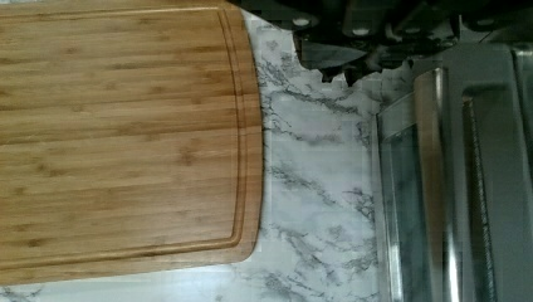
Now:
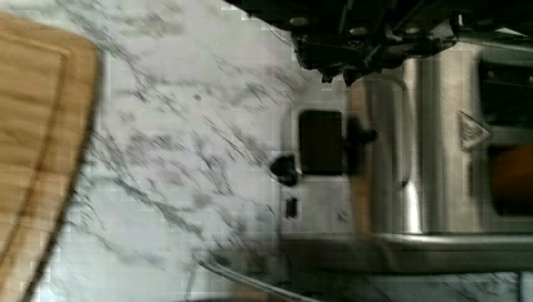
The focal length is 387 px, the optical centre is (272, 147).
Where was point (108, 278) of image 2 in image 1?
[307, 156]
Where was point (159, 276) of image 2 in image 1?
[341, 145]
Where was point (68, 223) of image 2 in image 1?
[266, 127]
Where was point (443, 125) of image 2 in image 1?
out of view
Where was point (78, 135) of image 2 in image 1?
[250, 63]
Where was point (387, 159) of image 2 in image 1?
out of view
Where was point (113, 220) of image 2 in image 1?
[294, 117]
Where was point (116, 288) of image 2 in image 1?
[315, 161]
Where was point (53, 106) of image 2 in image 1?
[226, 49]
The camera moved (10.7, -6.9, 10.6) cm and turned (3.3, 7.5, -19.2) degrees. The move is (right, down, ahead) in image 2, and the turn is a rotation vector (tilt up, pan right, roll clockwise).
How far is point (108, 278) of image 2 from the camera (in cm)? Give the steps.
Match in image 1: (307, 156)
Lens distortion: small
Without the rotation = (307, 156) rotated by (-3.3, -7.5, 19.2) degrees = (249, 181)
Disparity in x = 249 - 108 = 141 px
Pixels from centre = 249 - 272 = -23 px
Depth = (focal length · move right - pixels from centre · move ahead) / disparity = (387 · 10.7 - (-23) · 10.6) / 141 = (4140.9 - (-243.8)) / 141 = 4384.7 / 141 = 31.1 cm
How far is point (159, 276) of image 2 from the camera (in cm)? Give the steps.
Match in image 1: (341, 145)
Lens distortion: small
Without the rotation = (341, 145) rotated by (-3.3, -7.5, 19.2) degrees = (284, 181)
Disparity in x = 284 - 159 = 125 px
Pixels from centre = 284 - 272 = 12 px
Depth = (focal length · move right - pixels from centre · move ahead) / disparity = (387 · 10.7 - 12 · 10.6) / 125 = (4140.9 - 127.2) / 125 = 4013.7 / 125 = 32.1 cm
